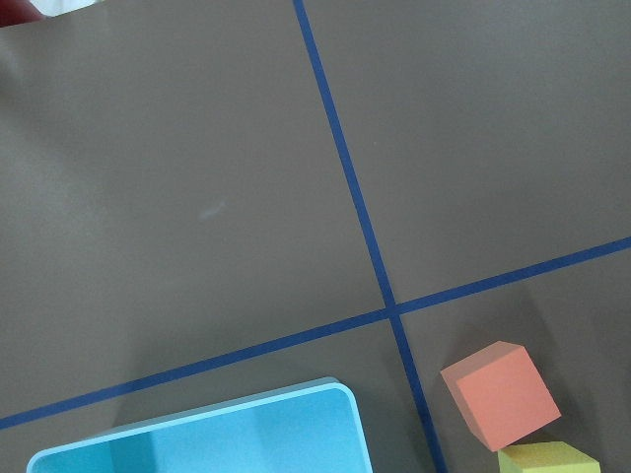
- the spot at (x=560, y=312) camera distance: 17 inches.
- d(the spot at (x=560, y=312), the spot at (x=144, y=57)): 19 inches.
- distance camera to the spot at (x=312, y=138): 18 inches.
